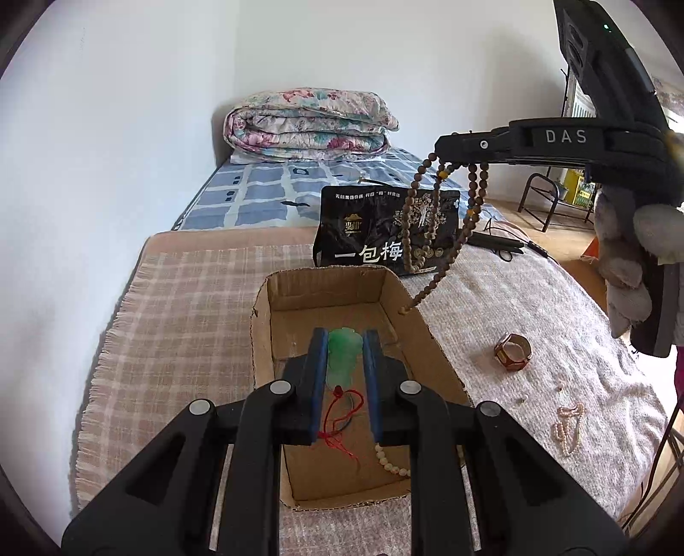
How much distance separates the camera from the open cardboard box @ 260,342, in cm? 25.5 cm
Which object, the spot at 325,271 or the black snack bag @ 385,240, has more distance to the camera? the black snack bag @ 385,240
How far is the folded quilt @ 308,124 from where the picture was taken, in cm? 95.9 cm
